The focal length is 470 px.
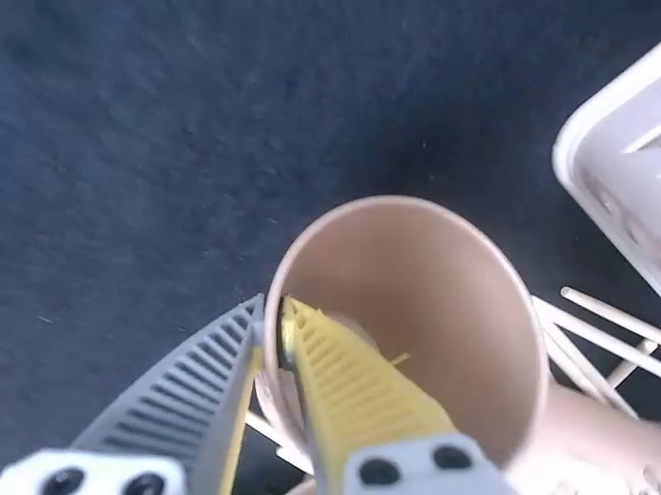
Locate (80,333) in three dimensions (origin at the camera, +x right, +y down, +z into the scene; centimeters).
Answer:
(-10.0, 3.9, 19.8)

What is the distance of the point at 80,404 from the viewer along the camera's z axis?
227 millimetres

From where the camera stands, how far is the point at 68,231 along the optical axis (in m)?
0.169

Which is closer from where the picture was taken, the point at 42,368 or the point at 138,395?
the point at 138,395

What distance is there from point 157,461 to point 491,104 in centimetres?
13.0

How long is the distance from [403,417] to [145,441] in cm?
4.7

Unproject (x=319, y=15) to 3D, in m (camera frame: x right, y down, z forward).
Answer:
(0.000, -0.061, 0.129)

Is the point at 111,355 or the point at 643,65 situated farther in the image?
the point at 111,355

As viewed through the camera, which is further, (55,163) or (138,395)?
(55,163)

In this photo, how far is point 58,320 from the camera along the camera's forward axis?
0.194 metres

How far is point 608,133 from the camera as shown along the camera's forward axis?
0.143 m

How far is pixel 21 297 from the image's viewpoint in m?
0.187

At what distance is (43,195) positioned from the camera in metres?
0.160

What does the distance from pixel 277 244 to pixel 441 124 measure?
0.071 metres

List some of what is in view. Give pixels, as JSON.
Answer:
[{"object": "brown paper cup", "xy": [434, 310]}]

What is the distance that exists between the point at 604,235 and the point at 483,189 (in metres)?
0.052

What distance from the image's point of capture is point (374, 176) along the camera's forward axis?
15.8 cm

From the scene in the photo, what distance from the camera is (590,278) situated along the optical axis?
18.5 cm
